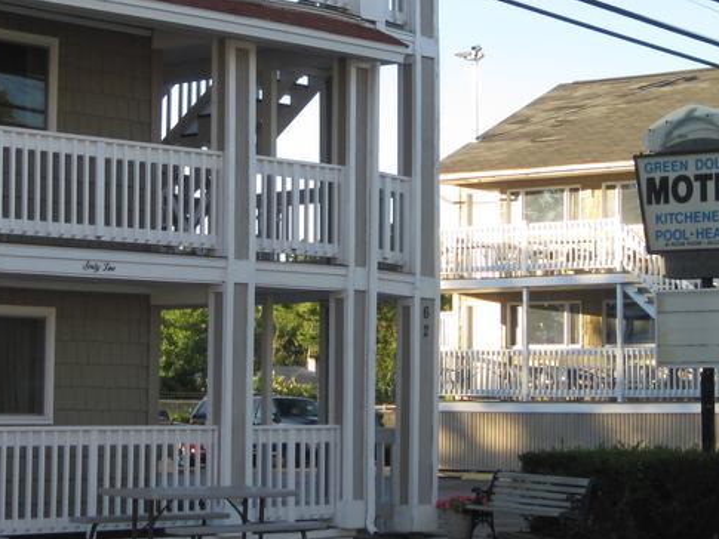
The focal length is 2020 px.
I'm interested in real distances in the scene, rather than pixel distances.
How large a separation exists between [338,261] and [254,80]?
7.53 feet

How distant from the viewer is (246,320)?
70.4ft

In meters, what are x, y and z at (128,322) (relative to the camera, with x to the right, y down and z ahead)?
(-2.61, 0.59, 22.79)

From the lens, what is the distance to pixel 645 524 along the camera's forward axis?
22.8 meters

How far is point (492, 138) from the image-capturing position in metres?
48.4

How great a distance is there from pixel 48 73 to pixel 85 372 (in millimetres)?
3343

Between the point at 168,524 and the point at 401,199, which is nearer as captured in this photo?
the point at 168,524

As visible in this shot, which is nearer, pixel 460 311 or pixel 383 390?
pixel 460 311

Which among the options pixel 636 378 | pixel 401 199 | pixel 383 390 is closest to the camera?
pixel 401 199

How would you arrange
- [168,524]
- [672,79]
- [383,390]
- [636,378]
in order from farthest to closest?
[383,390]
[672,79]
[636,378]
[168,524]

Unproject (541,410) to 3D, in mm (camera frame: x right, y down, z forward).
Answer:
(3582, 2776, 40325)

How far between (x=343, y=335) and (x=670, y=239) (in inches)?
219

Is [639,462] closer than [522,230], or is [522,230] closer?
[639,462]

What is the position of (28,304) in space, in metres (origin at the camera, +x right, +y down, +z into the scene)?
(-3.58, 0.38, 21.84)

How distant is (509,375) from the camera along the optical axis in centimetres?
4113

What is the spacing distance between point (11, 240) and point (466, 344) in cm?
2538

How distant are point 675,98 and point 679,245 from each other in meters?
21.3

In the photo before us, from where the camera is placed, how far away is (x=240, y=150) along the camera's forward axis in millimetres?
21380

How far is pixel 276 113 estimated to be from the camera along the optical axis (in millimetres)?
24239

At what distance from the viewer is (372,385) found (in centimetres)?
2286

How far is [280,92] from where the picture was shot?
2488 centimetres

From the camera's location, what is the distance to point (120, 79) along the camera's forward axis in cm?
2238

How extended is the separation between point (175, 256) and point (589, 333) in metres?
24.9
